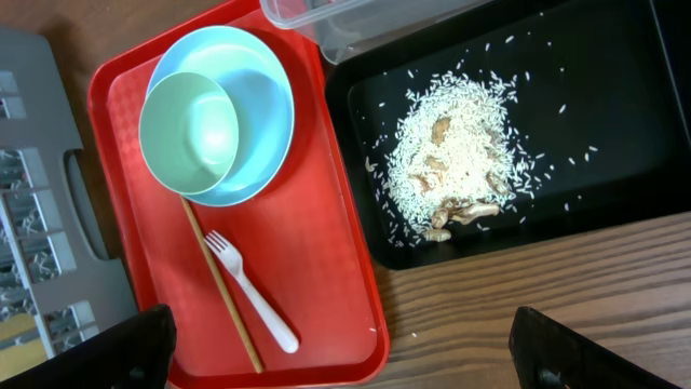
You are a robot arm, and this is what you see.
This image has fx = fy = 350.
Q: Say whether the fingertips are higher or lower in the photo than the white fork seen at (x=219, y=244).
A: The fingertips are lower in the photo.
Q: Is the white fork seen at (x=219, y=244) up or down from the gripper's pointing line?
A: For pointing at the white fork seen at (x=219, y=244), the required vertical shift in the tool frame is down.
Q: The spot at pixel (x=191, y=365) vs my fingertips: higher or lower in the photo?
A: The spot at pixel (x=191, y=365) is lower in the photo.
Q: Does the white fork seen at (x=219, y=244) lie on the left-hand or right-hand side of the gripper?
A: The lateral correction needed for the white fork seen at (x=219, y=244) is to the left.
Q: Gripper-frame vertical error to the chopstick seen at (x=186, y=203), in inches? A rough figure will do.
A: The up/down offset of the chopstick seen at (x=186, y=203) from the tool axis, in the end effector's frame, is 4 in down.
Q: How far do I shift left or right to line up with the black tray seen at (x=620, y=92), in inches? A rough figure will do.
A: Seen from the wrist camera, the black tray seen at (x=620, y=92) is offset from the fingertips by 9 in to the right.
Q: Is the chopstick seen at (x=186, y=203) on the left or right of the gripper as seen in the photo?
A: Measured against the claw, the chopstick seen at (x=186, y=203) lies left.
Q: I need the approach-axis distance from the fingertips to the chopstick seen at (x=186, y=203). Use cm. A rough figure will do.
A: Depth-wise, along the approach, the chopstick seen at (x=186, y=203) lies in front of the fingers by 29 cm.
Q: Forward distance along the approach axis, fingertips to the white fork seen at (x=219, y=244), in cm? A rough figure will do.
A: Moving straight along its axis, the tool tip reaches the level of the white fork seen at (x=219, y=244) after 26 cm.
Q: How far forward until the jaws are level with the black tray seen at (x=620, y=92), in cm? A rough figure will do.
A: Counting only the direction the gripper points, the black tray seen at (x=620, y=92) is ahead of the jaw tips by 21 cm.
